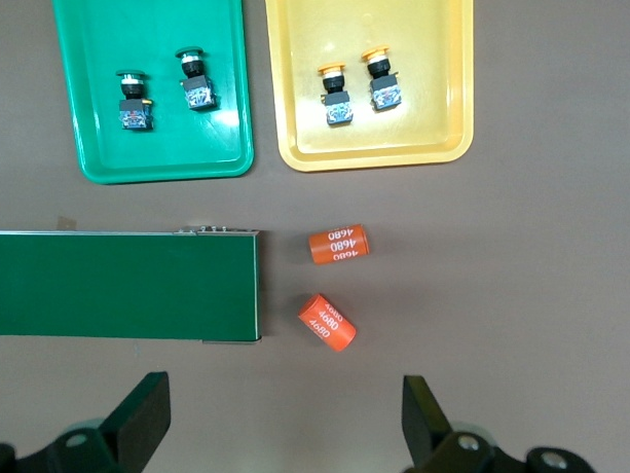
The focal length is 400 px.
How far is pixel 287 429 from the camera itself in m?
0.66

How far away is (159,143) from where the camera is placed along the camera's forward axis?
1.908 ft

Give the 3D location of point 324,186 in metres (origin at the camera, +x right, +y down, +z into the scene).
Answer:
(0.013, -0.073, 0.583)

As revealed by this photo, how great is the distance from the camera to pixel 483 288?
0.60 metres

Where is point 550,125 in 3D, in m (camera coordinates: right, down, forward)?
(0.330, -0.155, 0.553)

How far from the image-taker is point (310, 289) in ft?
2.01

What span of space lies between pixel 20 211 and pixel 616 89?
883 millimetres

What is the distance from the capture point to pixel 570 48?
1.752 feet

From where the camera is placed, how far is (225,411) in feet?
2.14

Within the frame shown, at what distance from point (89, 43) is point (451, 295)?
640 mm

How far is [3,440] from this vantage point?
0.68 m

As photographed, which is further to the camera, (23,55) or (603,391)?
(603,391)

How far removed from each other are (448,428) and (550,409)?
654 mm

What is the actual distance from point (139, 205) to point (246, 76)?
0.812ft

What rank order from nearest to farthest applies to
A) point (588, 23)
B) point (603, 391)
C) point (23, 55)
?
point (588, 23)
point (23, 55)
point (603, 391)

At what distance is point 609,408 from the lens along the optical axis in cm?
62.4

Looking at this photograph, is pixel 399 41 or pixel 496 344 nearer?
pixel 399 41

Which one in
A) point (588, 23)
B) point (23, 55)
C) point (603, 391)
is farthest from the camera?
point (603, 391)

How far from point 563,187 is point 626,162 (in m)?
0.09

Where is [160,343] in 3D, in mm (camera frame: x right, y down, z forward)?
(-248, 173, 636)

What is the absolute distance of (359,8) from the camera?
538 millimetres

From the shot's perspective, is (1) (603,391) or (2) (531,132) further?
(1) (603,391)

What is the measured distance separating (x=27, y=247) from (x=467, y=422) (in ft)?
2.33
